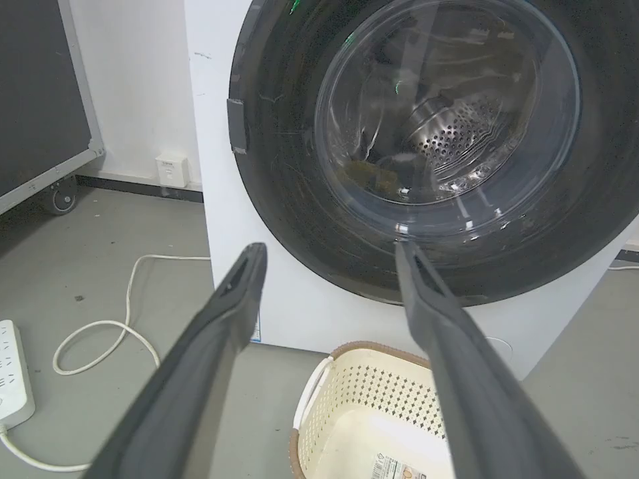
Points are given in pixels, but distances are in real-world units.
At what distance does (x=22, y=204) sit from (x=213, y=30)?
3.544ft

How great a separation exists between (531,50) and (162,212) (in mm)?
1092

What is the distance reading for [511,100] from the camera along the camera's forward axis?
374 mm

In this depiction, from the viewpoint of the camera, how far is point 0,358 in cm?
60.0

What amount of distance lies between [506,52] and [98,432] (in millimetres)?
794

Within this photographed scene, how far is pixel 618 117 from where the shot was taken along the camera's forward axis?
31.2 cm

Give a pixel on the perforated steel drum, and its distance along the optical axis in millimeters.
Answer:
(456,132), 413 millimeters

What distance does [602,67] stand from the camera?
0.297 meters

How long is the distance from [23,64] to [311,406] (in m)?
1.022

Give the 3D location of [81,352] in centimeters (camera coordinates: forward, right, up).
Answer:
(65.5, -47.0, -22.5)

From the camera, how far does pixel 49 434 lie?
0.529m

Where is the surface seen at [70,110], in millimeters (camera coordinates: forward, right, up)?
(953, -730, 380)

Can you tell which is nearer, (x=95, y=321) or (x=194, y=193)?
(x=95, y=321)

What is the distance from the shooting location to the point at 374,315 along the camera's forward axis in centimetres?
57.3

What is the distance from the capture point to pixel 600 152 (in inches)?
13.09

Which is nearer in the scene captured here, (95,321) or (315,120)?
(315,120)

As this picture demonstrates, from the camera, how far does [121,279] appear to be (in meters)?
0.833

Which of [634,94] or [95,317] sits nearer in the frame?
[634,94]
